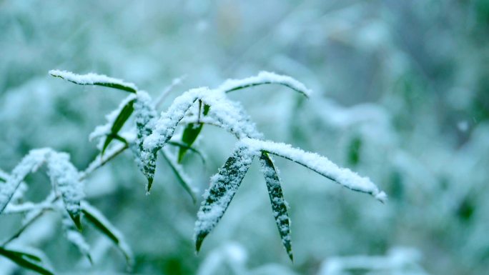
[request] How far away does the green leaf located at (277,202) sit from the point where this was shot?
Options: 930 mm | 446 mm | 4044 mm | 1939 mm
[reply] 446 mm
